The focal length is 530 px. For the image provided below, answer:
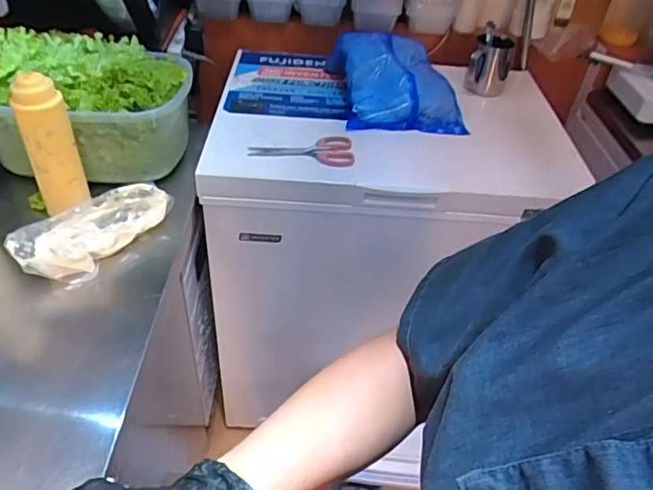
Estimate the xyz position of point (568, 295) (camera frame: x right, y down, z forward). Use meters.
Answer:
(0.117, 0.024, 0.258)

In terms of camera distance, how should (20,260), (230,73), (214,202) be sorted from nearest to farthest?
(20,260) → (214,202) → (230,73)

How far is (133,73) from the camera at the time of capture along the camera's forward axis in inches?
32.40

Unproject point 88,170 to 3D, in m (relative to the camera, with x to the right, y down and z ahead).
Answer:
(-0.386, -0.121, 0.865)

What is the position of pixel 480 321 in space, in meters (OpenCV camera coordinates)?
(0.091, 0.045, 0.316)

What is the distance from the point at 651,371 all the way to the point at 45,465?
56.7cm

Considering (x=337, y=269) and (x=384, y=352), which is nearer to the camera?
(x=384, y=352)

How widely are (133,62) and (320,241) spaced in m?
0.43

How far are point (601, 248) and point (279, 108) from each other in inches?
33.38

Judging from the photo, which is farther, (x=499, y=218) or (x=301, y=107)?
(x=301, y=107)

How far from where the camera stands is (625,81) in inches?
46.64

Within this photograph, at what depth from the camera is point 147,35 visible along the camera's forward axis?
1.05 meters

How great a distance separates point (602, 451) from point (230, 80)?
1070 millimetres

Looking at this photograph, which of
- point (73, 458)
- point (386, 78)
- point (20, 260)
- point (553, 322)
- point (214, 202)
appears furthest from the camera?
point (386, 78)

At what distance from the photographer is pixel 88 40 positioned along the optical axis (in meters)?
0.92

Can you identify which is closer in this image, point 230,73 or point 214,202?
point 214,202

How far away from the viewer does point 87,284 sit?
739 millimetres

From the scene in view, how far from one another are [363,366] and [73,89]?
2.218ft

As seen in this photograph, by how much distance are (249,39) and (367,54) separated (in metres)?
0.38

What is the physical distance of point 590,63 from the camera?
1.25 metres

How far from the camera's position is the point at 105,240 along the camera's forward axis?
0.76m

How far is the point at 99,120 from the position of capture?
809 millimetres

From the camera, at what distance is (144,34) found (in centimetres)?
103.7
